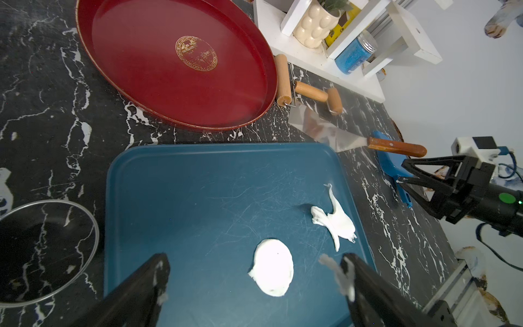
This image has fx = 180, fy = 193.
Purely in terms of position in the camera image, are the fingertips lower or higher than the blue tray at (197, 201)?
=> lower
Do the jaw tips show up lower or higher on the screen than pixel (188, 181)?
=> lower
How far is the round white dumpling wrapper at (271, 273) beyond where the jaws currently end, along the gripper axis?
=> about 3.4 inches
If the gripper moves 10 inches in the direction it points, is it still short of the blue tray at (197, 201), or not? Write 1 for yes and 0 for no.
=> 0
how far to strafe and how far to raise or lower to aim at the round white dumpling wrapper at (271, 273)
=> 0.8 inches to the right, 5.6 inches down
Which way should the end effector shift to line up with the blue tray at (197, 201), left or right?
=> left
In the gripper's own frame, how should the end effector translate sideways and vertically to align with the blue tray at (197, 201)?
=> 2.9 inches to the left, 2.4 inches down
